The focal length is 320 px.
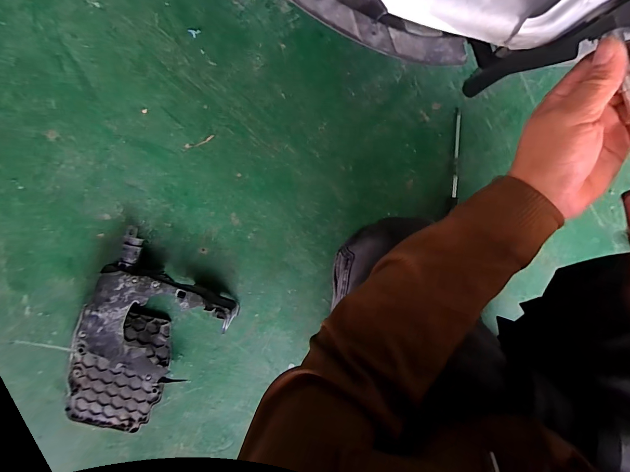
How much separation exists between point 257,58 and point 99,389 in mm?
847

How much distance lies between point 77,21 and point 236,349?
2.675 feet

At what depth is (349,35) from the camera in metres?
0.498

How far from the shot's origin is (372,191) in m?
0.727

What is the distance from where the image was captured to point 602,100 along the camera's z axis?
9.81 inches

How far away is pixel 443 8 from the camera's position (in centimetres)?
26.7

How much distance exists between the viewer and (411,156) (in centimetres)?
71.2

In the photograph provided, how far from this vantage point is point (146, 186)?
2.436ft

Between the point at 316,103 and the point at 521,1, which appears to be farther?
the point at 316,103

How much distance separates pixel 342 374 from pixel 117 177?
0.726 m

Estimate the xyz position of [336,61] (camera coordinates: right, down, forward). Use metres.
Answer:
(0.045, -0.377, 0.688)

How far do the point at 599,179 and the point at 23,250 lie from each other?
100.6 cm

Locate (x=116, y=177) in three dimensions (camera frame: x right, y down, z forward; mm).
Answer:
(-471, -139, 756)

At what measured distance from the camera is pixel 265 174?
721mm

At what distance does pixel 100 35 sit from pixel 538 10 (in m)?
0.836

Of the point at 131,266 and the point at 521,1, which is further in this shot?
the point at 131,266

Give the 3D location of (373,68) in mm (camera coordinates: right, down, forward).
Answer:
(128, -365, 697)

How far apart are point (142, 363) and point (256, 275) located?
11.75 inches

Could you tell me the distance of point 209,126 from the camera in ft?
2.359

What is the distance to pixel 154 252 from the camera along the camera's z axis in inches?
28.76

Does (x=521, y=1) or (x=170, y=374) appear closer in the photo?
(x=521, y=1)
